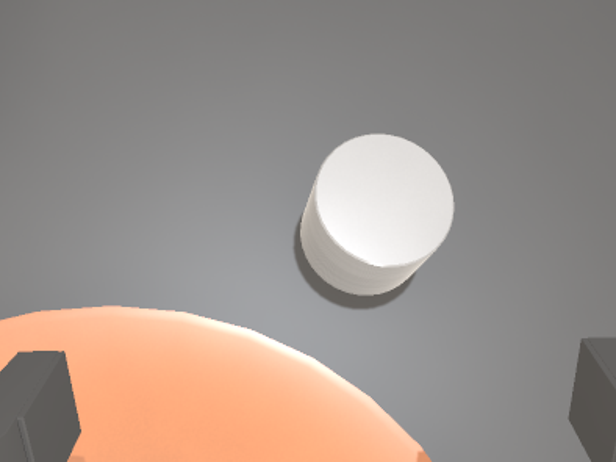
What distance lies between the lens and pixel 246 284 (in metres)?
0.204

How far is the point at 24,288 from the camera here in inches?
7.66

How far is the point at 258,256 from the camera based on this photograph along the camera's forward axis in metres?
0.207

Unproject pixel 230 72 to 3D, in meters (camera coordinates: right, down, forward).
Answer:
(-0.026, -0.053, 0.228)

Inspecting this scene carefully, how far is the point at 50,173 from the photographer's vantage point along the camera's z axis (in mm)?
207

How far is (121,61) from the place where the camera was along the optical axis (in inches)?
8.80

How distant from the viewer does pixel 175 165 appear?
0.214 meters

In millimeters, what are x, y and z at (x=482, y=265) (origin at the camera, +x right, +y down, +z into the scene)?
(57, 11, 216)

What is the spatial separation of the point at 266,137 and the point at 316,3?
0.057m

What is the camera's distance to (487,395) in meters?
0.202

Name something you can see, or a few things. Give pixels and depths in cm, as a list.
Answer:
- cylinder (376,213): 18.3 cm

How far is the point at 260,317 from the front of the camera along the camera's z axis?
7.91 inches

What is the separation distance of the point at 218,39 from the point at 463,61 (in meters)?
0.088
